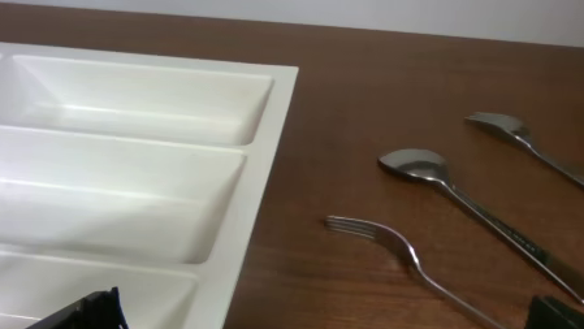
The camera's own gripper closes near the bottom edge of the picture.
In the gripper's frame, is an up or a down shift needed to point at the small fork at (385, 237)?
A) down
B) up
A
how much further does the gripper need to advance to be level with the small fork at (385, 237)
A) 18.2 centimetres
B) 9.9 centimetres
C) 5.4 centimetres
A
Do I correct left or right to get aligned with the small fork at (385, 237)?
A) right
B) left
A
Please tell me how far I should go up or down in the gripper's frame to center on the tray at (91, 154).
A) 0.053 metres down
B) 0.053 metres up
A
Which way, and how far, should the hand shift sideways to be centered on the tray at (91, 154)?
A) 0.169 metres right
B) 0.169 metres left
B
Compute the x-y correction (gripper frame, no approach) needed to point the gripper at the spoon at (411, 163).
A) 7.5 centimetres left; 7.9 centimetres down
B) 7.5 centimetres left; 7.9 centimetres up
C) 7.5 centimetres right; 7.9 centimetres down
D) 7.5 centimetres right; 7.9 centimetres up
C
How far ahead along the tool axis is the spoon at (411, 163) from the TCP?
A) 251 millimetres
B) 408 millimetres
A
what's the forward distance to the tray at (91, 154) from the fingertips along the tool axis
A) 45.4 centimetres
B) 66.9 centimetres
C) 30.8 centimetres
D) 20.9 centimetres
D
